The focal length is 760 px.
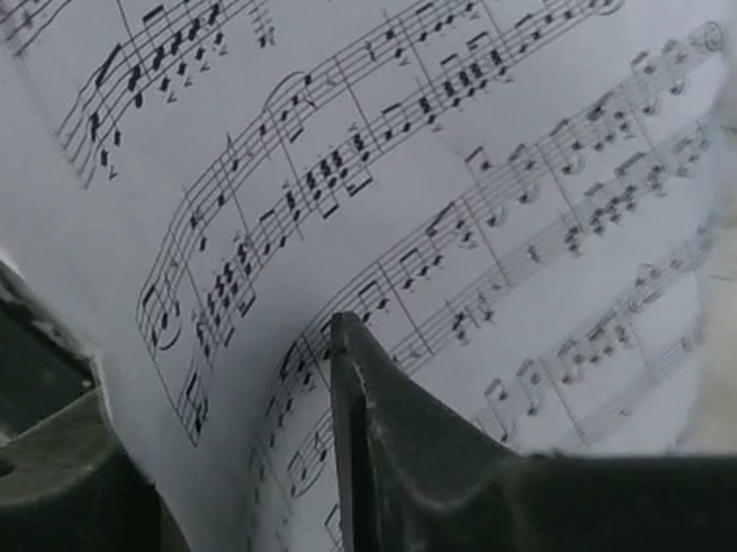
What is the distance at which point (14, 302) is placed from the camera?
381 millimetres

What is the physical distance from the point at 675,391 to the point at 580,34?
110 mm

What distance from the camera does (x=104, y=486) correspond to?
6.8cm

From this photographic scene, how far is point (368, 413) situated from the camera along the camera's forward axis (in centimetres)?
9.4

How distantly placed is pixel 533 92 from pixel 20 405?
321 millimetres

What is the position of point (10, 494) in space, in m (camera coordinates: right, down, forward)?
(-0.028, 0.017, 0.059)

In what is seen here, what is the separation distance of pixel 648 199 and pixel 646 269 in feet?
0.06

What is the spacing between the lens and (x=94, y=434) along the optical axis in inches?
3.35

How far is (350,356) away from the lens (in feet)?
0.38

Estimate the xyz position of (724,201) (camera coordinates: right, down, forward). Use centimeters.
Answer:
(10.2, -2.2, 22.6)

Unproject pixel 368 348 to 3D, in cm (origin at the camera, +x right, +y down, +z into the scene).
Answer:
(0.0, 1.1, 12.0)

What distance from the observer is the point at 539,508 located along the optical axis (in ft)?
0.11

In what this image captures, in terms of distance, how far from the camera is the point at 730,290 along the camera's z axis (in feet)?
0.76

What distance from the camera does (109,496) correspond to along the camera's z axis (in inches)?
2.66

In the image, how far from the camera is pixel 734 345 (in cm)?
23.4

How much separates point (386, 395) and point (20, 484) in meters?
0.05

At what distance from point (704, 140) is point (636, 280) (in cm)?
4.4
